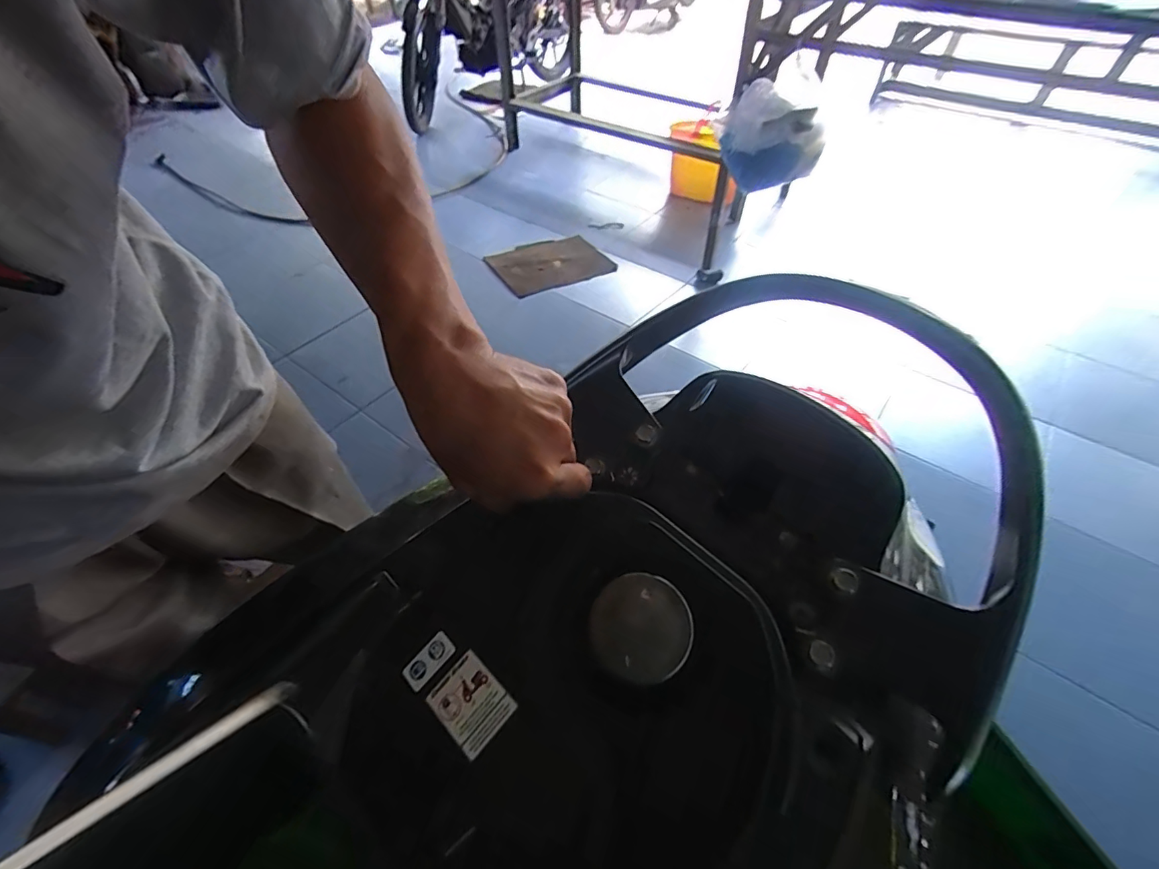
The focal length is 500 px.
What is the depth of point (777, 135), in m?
1.397
